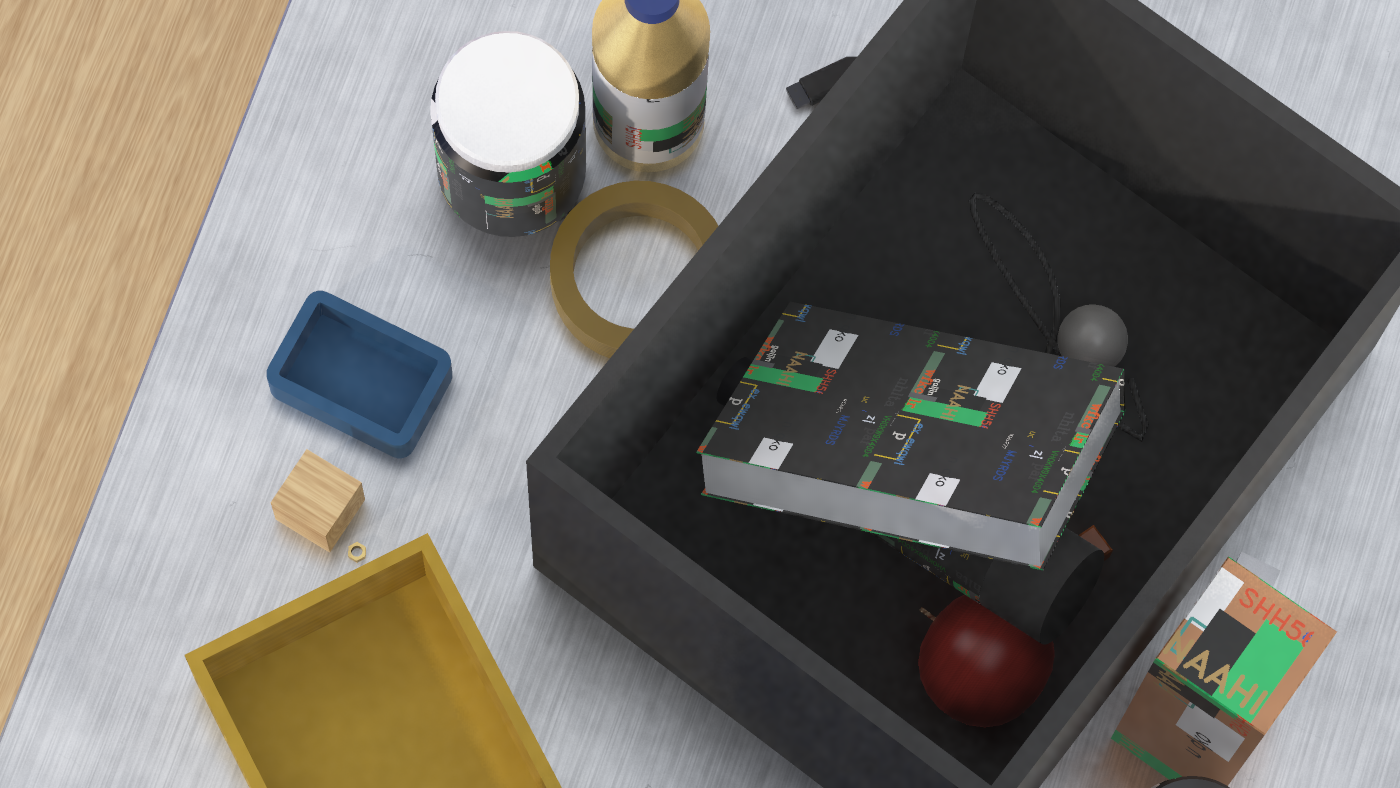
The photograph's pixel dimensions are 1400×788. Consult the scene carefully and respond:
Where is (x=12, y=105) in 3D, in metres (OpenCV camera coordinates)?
(-0.533, -0.224, 3.222)

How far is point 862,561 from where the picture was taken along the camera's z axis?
2.343m

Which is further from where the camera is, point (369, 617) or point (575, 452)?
point (369, 617)

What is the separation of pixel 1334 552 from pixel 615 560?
0.438 metres

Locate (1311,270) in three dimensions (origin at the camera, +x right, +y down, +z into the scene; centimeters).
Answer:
(34.2, -6.9, 232.8)

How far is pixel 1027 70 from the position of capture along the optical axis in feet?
7.758

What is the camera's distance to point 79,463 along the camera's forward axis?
3.141 m

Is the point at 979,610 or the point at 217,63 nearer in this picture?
the point at 979,610

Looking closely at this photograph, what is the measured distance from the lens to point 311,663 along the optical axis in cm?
231.9

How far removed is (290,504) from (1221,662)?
532 mm

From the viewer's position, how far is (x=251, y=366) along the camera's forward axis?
237.2cm

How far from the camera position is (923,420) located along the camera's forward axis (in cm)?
221.9

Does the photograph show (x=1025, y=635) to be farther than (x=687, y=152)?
No

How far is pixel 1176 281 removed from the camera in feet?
7.858

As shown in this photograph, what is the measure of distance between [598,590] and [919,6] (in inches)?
14.33

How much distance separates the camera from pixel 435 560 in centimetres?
228.0

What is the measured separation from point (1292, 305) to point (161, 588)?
66.5cm
